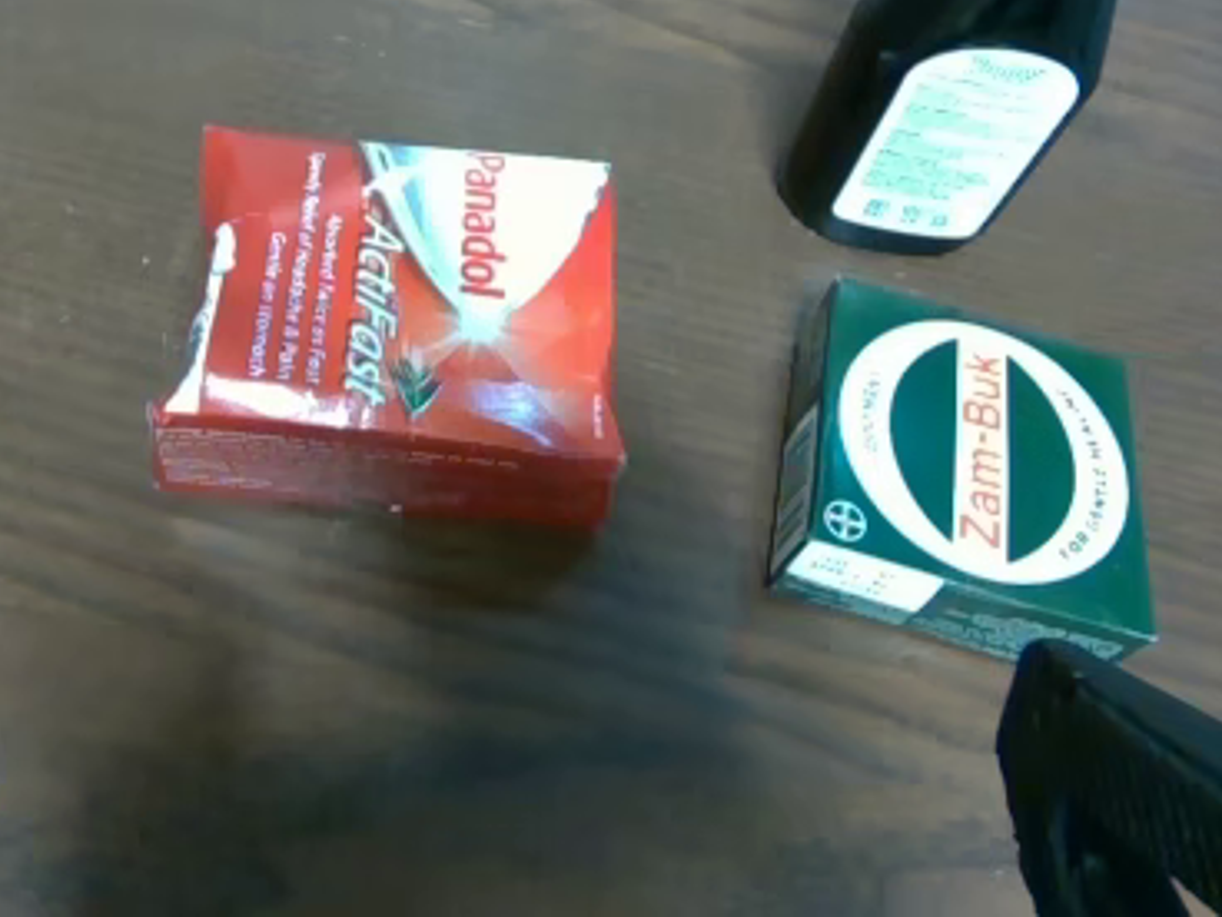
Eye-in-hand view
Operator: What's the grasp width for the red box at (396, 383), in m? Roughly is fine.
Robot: About 0.08 m, judging by the image.
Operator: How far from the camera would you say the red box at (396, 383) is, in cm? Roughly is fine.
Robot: Depth: 19 cm.
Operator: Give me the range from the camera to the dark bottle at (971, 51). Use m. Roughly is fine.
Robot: 0.21 m or so.
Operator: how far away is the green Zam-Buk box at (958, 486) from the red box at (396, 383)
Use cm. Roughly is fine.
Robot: Close to 10 cm.
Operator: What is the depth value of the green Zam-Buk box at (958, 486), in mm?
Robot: The depth is 198 mm.
